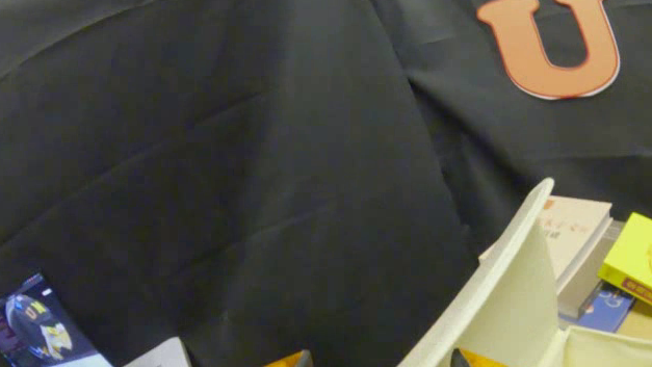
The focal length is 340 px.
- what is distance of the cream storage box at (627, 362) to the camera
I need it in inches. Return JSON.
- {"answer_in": 8.2}
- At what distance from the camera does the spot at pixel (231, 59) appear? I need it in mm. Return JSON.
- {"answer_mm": 717}
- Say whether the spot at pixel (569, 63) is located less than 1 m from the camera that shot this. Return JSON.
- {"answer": true}
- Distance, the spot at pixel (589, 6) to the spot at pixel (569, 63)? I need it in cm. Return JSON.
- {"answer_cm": 18.2}
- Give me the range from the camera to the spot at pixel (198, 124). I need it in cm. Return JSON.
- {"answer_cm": 70.6}
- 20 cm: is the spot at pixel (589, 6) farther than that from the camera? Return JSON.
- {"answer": true}
